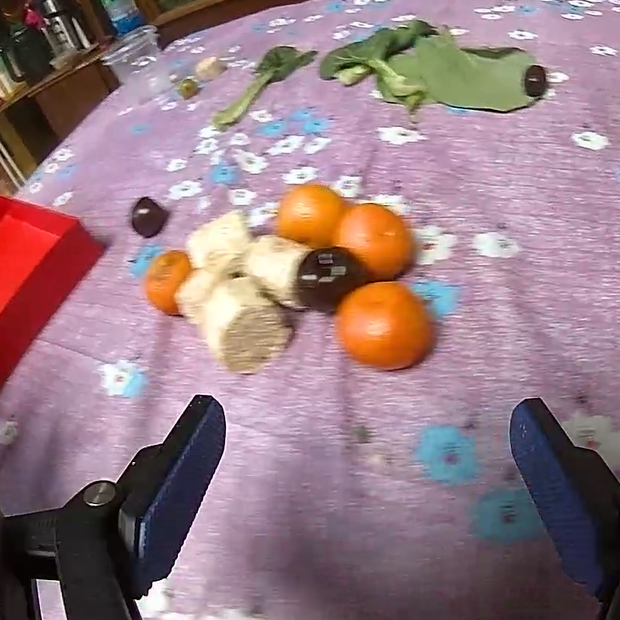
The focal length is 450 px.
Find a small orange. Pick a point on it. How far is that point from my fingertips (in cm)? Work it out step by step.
Where the fingertips would meet: pixel (369, 405), depth ≈ 12.9 cm
Small orange: pixel (382, 322), depth ≈ 15.9 cm
Forward = object depth - fingertip depth = 15.9 - 12.9 = 3.0 cm
Right of the fingertips ≈ 0.5 cm
Down from the fingertips ≈ -2.2 cm
Distance = √(forward² + right² + down²) = √(3.0² + 0.5² + (-2.2)²) = 3.8 cm
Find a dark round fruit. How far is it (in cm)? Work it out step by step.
Location: (329, 275)
Edge pixels: (300, 300), (354, 254)
Apparent size = √((354 - 300)² + (300 - 254)²) = 71 px
Physical size ≈ 2.9 cm
Depth = focal length · physical size / apparent size = 450 · 2.9 / 71 = 18.4 cm
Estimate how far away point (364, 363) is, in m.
0.167
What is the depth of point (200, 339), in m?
0.208
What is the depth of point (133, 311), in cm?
23.4
